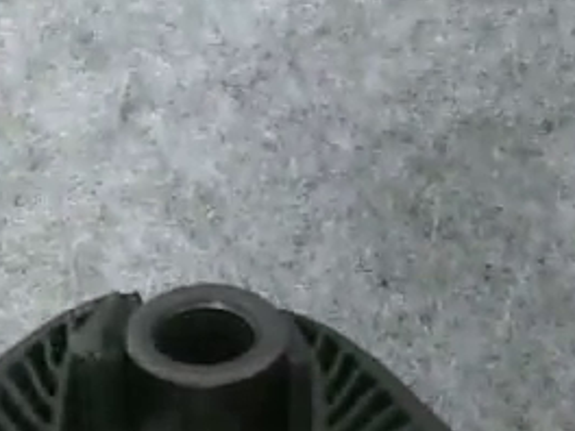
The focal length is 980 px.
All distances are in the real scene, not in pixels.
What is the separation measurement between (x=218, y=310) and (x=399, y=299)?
11.5cm

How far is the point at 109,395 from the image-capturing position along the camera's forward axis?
0.12 meters

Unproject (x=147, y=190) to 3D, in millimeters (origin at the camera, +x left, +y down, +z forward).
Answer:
(37, -7, 256)

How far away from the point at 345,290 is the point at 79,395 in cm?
13.0

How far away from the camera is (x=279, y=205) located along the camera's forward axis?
250 millimetres

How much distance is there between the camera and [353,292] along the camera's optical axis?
0.24m

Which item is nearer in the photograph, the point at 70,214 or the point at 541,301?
the point at 541,301

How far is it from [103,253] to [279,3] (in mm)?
83

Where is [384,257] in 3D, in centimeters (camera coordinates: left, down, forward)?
(-2.4, 1.0, 24.2)

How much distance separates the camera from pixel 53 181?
0.855 feet

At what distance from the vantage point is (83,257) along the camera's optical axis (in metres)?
0.25

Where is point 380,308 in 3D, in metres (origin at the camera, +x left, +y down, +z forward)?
(-0.022, 0.022, 0.239)

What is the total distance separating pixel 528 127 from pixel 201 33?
3.58 inches

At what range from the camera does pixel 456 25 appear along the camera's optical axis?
0.848 ft

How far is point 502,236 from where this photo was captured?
0.24 metres

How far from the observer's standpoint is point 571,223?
0.24m

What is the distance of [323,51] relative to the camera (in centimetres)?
26.1

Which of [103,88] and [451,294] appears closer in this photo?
[451,294]

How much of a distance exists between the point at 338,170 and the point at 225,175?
3.0 cm

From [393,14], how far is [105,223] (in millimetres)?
94

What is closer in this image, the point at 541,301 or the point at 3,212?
the point at 541,301
